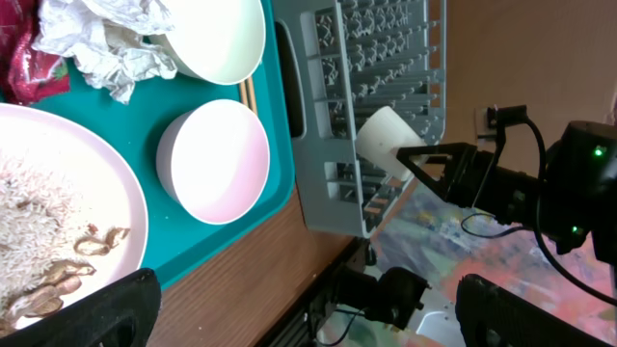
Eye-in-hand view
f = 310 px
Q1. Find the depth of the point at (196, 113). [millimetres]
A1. It's about 270 mm away.

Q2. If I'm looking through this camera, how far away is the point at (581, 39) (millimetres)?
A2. Somewhere near 673 mm.

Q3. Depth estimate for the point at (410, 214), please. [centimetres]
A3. Its depth is about 107.3 cm.

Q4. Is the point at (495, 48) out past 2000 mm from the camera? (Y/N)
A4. N

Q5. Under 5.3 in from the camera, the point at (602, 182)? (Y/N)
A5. N

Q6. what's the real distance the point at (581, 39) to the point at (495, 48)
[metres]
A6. Roughly 0.164 m in a straight line.

